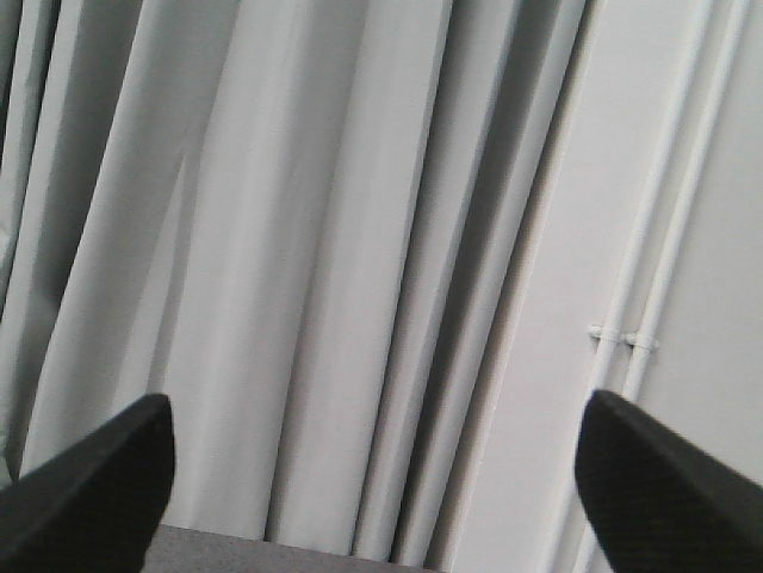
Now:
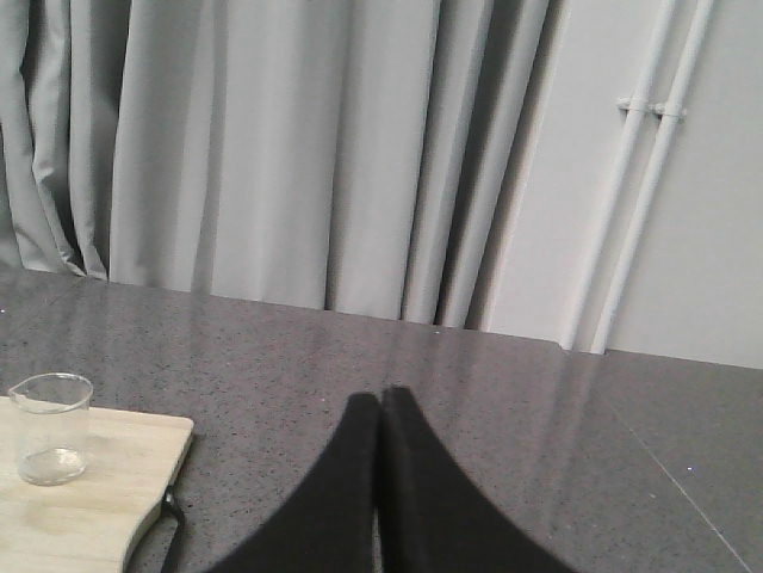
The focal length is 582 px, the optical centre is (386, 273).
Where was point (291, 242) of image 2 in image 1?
[233, 459]
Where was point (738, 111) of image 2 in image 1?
[710, 345]
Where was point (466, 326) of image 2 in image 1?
[427, 562]
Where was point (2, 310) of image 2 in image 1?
out of view
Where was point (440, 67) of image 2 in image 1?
[409, 283]
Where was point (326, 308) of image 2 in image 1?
[265, 537]
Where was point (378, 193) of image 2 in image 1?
[336, 408]
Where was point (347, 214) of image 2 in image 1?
[300, 427]
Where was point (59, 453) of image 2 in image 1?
out of view
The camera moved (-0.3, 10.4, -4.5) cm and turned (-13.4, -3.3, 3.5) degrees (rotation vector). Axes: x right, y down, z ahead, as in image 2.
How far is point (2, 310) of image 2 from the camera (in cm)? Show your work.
In image 1: out of view, so can't triangulate
Estimated depth: about 65.9 cm
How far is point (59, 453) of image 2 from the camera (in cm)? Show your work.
In image 1: out of view, so can't triangulate
Estimated depth: about 40.9 cm
